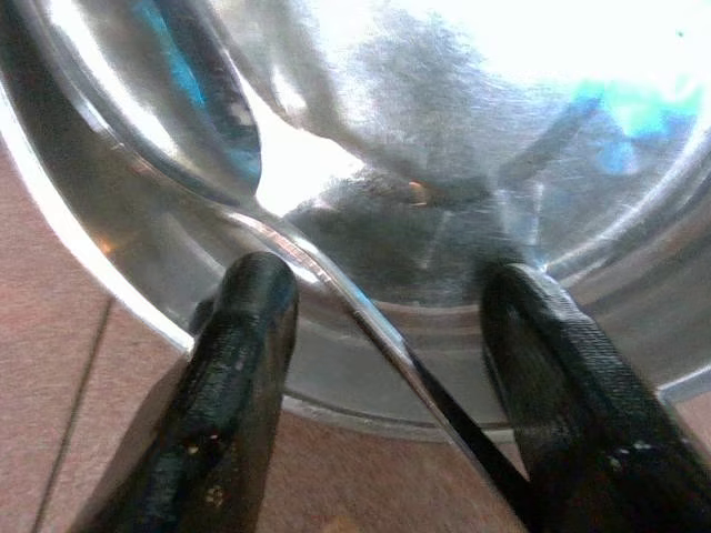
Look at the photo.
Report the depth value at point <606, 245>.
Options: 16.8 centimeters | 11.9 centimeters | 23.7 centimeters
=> 11.9 centimeters
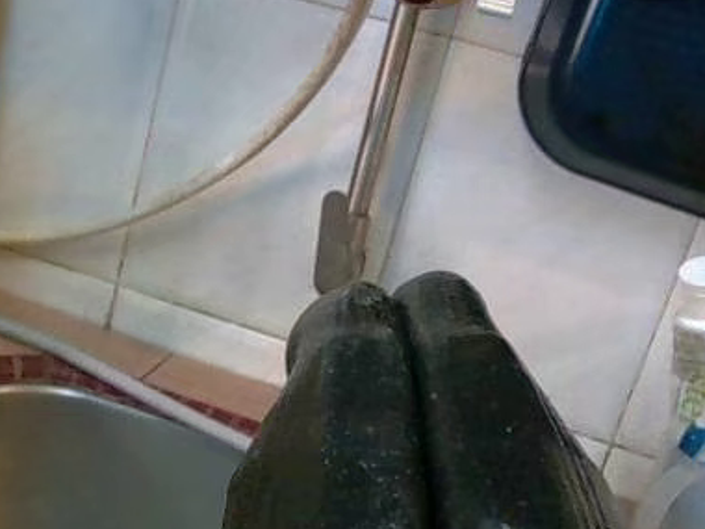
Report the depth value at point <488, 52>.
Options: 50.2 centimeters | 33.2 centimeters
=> 50.2 centimeters
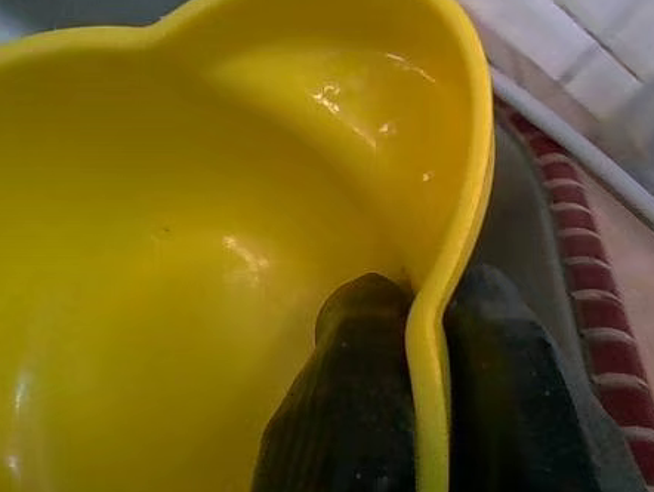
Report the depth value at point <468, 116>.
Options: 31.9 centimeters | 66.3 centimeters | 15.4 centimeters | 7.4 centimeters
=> 7.4 centimeters
